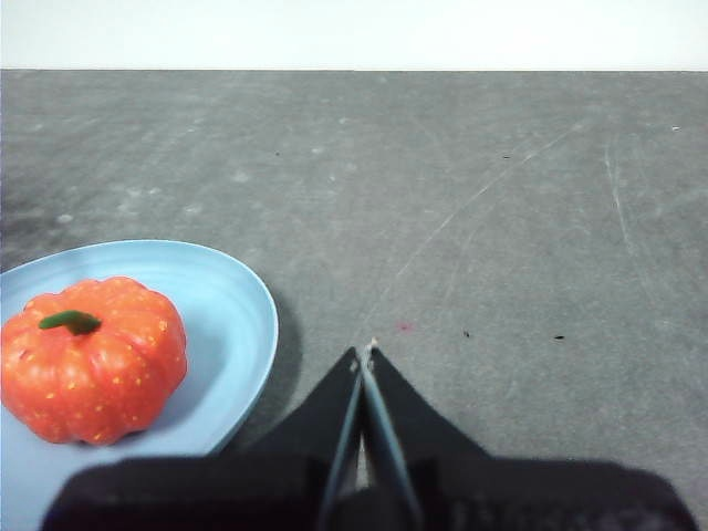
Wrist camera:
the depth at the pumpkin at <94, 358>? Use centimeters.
About 21.0 cm.
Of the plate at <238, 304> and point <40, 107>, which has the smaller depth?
The plate at <238, 304>.
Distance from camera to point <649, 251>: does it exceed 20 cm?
Yep.
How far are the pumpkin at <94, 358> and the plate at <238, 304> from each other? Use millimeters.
About 101 mm.
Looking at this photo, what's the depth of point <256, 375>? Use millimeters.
About 256 mm.
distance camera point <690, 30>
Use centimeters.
About 65.7 cm.
